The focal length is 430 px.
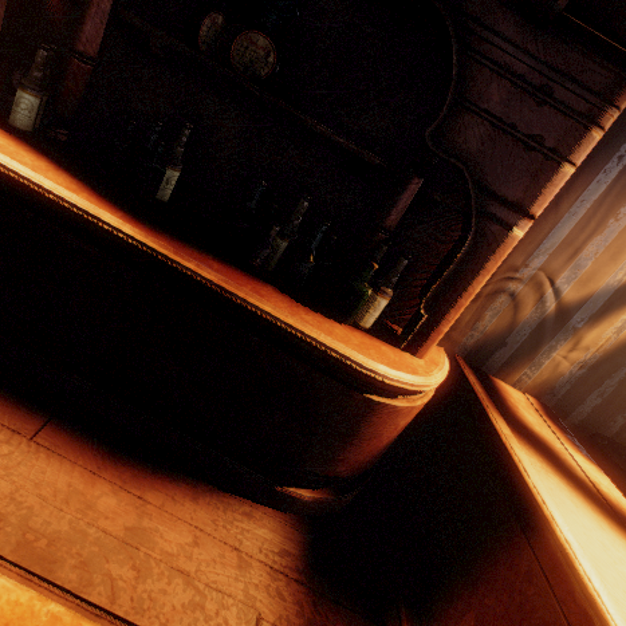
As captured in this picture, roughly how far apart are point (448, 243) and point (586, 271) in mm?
822

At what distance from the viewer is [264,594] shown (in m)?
1.93

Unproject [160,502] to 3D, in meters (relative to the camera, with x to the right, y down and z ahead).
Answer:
(-0.72, 0.87, 1.98)

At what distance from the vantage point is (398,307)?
2746 millimetres

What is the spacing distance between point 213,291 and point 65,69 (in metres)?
1.38

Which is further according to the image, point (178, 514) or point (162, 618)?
point (178, 514)

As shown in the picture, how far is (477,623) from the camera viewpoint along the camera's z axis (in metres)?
1.81

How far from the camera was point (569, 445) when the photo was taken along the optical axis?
101 inches

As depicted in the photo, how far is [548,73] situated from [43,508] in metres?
2.79

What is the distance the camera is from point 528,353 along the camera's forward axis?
114 inches

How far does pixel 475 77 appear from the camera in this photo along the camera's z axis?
195 centimetres

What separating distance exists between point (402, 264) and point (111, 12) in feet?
6.84

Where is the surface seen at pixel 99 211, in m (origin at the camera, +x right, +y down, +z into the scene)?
(-0.97, -0.46, 1.82)

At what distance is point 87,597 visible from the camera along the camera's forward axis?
1.50 meters

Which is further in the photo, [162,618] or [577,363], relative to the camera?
[577,363]

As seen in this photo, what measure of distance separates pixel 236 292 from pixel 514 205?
55.0 inches

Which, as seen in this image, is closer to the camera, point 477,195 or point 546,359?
point 477,195

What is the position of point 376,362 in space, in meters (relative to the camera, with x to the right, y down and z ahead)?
(0.28, 0.22, 2.08)

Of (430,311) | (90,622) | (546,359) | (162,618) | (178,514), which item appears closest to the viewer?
(90,622)

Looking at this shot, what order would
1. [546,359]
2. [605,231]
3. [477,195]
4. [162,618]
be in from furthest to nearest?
[546,359] → [605,231] → [477,195] → [162,618]

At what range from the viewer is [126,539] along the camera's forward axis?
173 centimetres

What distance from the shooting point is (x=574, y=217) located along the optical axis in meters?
2.57

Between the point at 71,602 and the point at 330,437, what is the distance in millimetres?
1238
